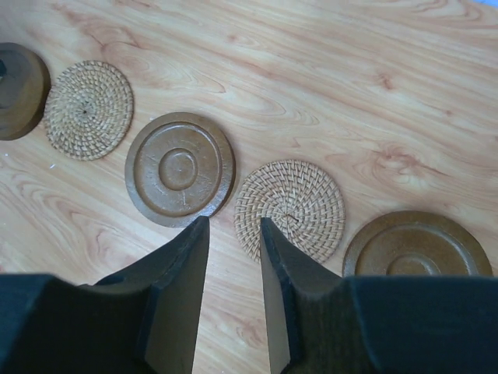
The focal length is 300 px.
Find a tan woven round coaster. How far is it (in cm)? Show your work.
Pixel: (292, 192)
Edge pixels: (235, 209), (344, 212)
Span in the image = √((344 - 235)² + (212 - 209)²) = 109 px
Actual span ≈ 9.5 cm
Depth = focal length × actual span / span in the image = 300 × 9.5 / 109 = 26.1 cm
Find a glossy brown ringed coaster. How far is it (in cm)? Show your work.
Pixel: (25, 77)
Edge pixels: (25, 47), (25, 134)
Span in the image = 134 - 47 = 87 px
Actual span ≈ 9.6 cm
Depth = focal length × actual span / span in the image = 300 × 9.6 / 87 = 33.1 cm
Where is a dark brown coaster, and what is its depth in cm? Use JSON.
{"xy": [407, 243], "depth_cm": 24.3}
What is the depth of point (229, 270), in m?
0.279
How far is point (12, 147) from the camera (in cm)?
34.0
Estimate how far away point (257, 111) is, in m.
0.285
